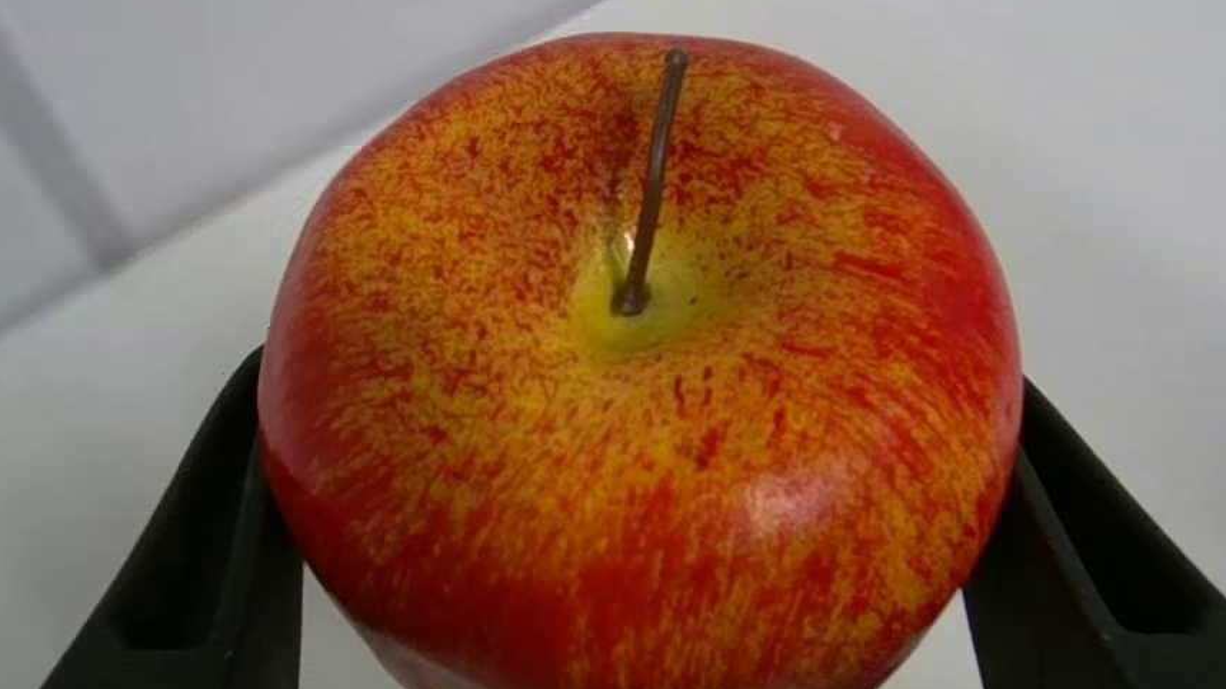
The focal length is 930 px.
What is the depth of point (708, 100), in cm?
9.0
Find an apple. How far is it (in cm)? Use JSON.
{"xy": [642, 509], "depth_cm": 6.8}
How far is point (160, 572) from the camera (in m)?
0.084
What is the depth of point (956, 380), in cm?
7.5
